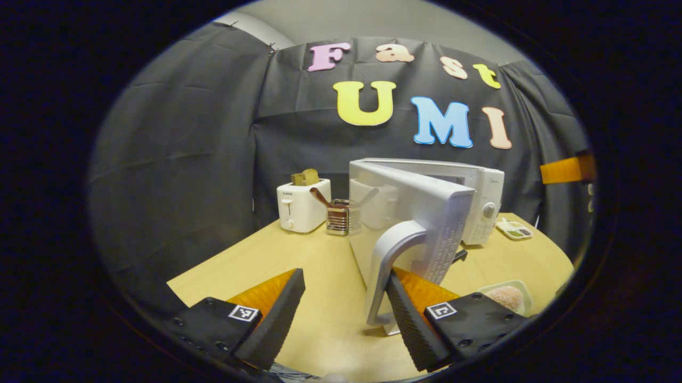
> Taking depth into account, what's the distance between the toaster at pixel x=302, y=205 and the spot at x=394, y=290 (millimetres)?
472 millimeters
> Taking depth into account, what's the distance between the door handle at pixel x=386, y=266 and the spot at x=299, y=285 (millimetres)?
76 millimeters
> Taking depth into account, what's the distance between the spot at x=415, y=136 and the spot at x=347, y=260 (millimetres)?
769 millimeters
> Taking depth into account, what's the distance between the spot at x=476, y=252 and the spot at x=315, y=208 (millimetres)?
579 millimeters
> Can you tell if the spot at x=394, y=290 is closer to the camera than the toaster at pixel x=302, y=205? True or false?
true
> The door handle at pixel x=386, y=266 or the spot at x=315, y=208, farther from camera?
the spot at x=315, y=208
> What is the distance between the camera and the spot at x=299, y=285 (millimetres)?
125 millimeters
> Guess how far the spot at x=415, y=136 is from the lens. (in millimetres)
803 millimeters
